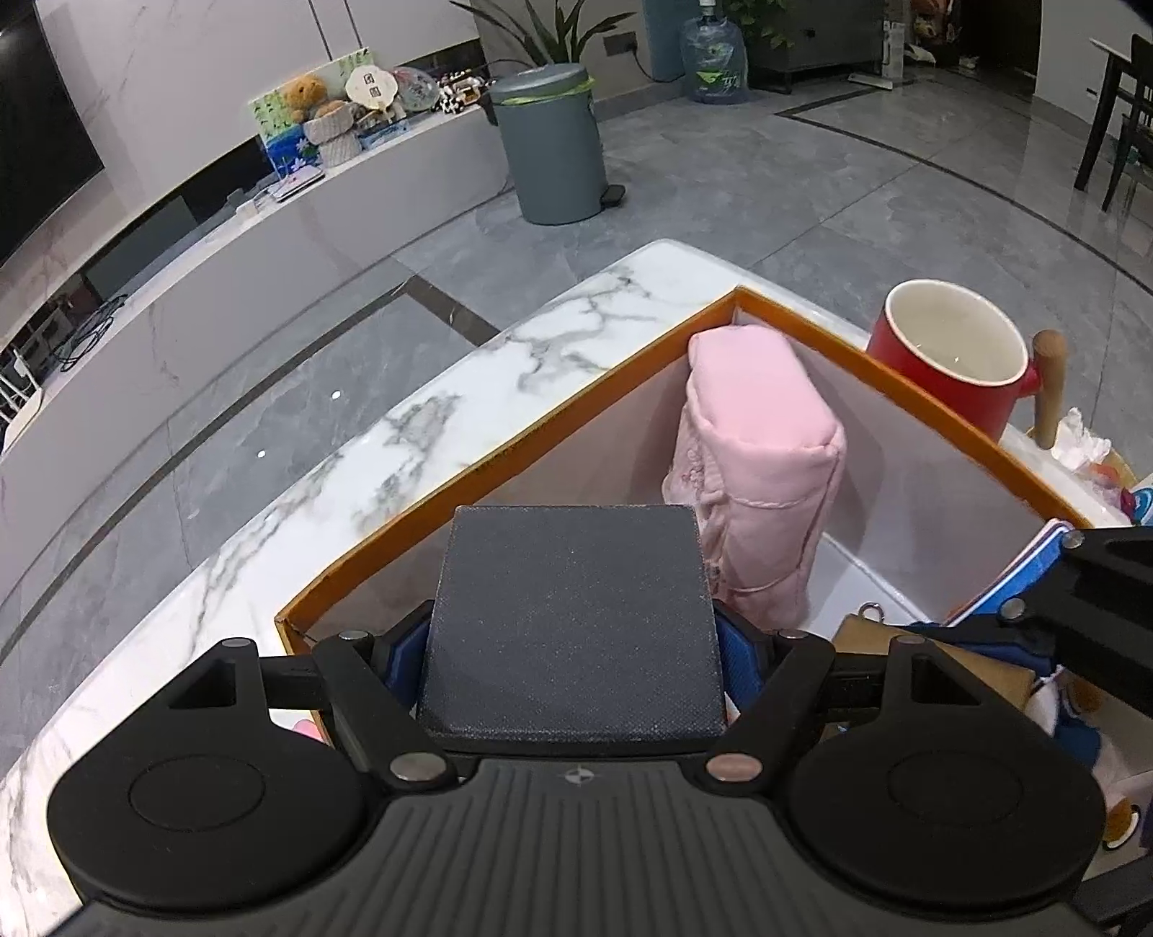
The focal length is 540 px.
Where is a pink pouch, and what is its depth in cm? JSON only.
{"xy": [758, 460], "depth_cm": 14.1}
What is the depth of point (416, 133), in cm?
120.6
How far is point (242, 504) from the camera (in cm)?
92.6
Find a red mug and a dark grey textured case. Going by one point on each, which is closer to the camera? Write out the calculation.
Red mug: pixel (938, 333), depth ≈ 23.2 cm
Dark grey textured case: pixel (566, 616), depth ≈ 11.6 cm
Comparison: 11.6 < 23.2
Closer: dark grey textured case
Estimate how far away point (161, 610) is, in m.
0.303
